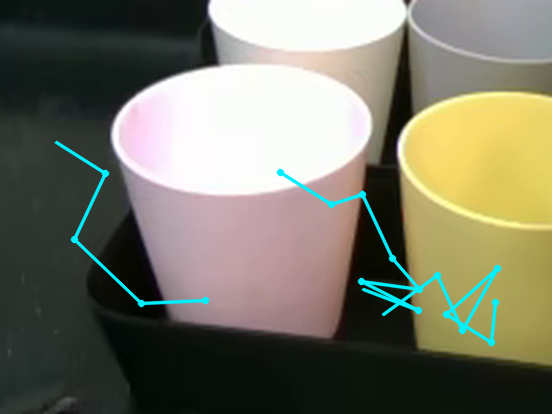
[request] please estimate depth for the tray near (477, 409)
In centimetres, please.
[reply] 25.7
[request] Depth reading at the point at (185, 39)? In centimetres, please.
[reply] 51.6
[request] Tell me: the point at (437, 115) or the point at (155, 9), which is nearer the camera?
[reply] point at (437, 115)
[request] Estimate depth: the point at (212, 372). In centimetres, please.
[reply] 27.3
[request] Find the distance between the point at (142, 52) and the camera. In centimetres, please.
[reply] 50.6
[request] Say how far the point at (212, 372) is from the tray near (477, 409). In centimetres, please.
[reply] 8.0
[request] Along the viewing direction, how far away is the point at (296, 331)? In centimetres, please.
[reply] 28.5
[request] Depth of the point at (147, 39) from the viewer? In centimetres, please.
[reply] 52.1
